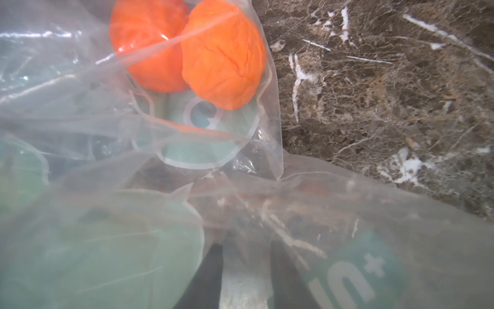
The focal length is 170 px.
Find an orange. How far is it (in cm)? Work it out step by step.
Pixel: (223, 53)
Endpoints: (186, 38), (263, 71)
Span in pixels = √((263 − 186)² + (71 − 38)²) = 84 px
Physical span ≈ 5.6 cm
Distance from the camera = focal length × physical span ÷ span in pixels = 170 × 5.6 ÷ 84 = 11.3 cm
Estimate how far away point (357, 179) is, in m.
0.146
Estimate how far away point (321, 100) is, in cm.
16.5
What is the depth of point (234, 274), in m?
0.141
